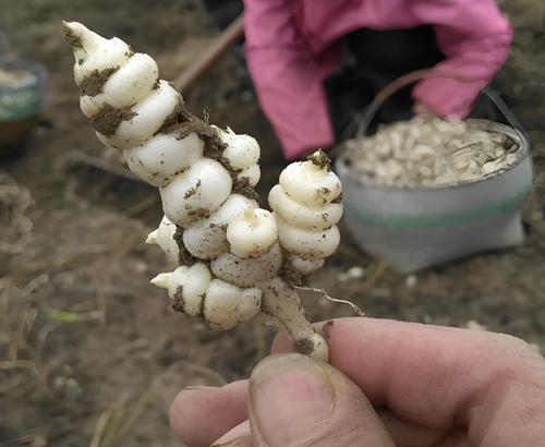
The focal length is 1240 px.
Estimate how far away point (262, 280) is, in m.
1.272
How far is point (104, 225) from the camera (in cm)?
237.5
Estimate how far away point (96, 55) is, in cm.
116.9
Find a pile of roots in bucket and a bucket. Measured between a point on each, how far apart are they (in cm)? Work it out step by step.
Pile of roots in bucket: at (430, 154), depth ≈ 181.8 cm
Bucket: at (439, 212), depth ≈ 199.2 cm
Gap across the image ≈ 9.1 cm
Depth gap = 199.2 − 181.8 = 17.4 cm
Distance = √(gap across the image² + depth gap²) = √(9.1² + 17.4²) = 19.6 cm
